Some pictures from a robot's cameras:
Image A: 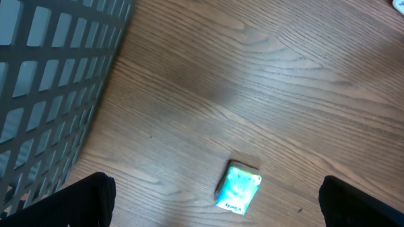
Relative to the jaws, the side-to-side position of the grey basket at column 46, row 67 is 126 millimetres to the left.
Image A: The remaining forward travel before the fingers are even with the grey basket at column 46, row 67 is 87 millimetres.
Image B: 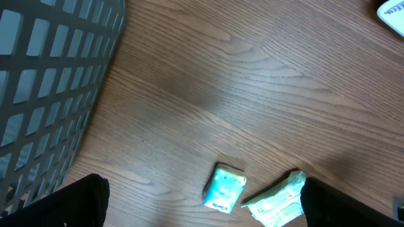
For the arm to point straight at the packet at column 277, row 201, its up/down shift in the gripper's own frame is 212 millimetres down.
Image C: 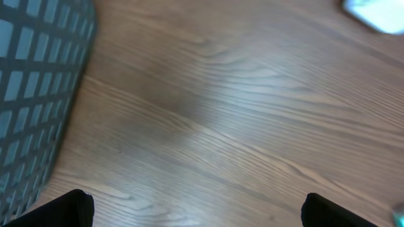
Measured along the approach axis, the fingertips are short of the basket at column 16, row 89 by 113 millimetres.
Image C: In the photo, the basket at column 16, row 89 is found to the left of the gripper.
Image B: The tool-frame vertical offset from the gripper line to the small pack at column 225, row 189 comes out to 188 millimetres down.
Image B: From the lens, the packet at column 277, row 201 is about 345 millimetres away.
